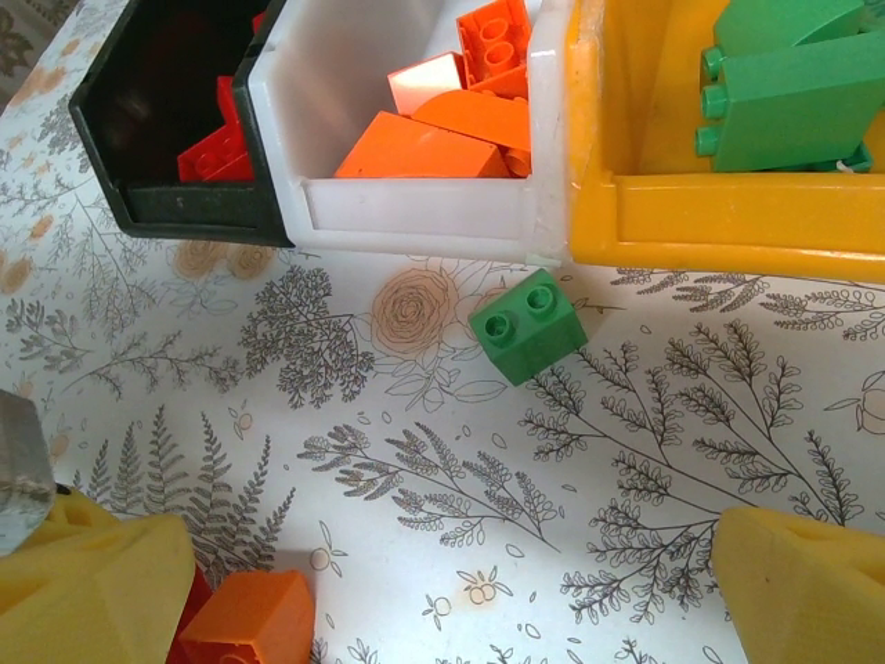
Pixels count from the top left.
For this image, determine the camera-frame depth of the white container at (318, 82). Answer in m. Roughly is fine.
0.22 meters

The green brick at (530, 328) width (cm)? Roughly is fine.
3 centimeters

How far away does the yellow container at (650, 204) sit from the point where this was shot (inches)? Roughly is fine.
6 inches

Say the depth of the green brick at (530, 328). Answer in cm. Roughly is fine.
17 centimeters

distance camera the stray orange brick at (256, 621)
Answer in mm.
173 millimeters

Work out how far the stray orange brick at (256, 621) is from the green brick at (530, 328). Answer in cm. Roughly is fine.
13 centimeters

